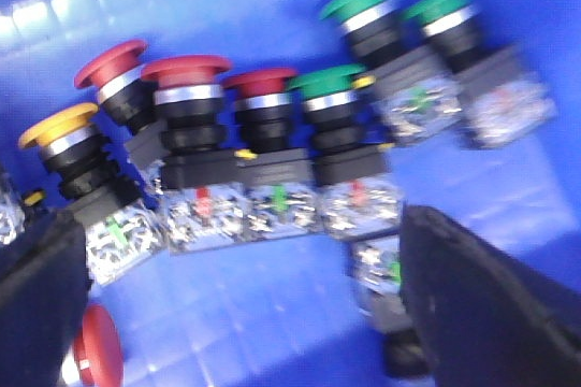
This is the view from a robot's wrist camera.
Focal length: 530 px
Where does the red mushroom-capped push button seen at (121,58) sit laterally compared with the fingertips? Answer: 4.9 cm to the left.
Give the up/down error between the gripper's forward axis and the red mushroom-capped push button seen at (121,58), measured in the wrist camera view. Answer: 1.7 cm up.
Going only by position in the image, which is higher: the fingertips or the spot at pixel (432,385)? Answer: The fingertips.
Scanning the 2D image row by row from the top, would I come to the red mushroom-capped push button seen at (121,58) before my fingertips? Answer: Yes.
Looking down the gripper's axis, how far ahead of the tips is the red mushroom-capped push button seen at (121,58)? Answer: Around 13.2 cm.
